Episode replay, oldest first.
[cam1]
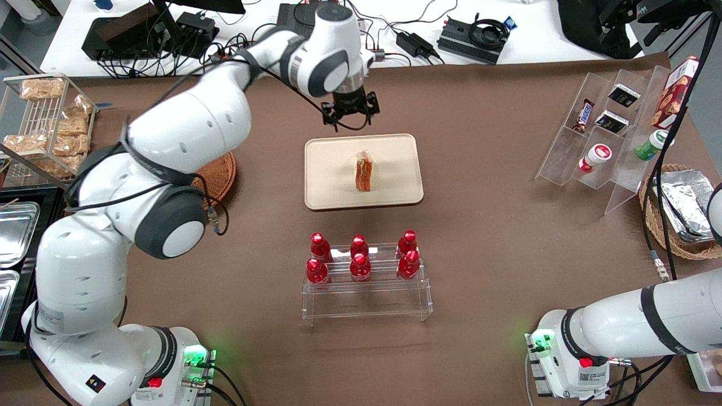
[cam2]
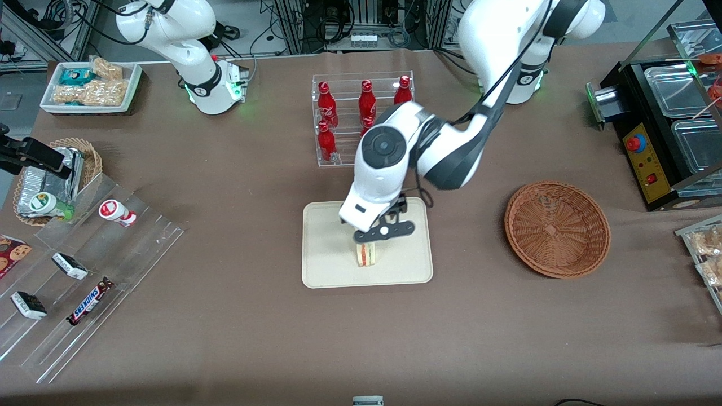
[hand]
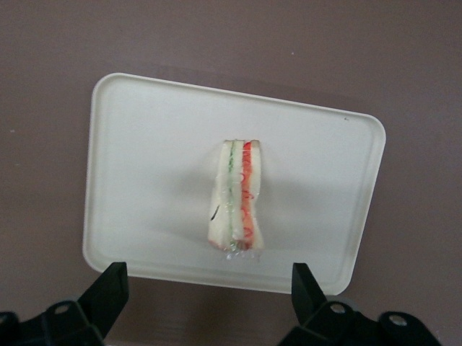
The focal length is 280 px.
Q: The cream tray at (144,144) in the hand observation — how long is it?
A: Judging from the image, the cream tray at (144,144) in the hand observation is about 38.6 centimetres long.
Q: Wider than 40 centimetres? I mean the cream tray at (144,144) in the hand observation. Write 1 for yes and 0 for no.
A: 0
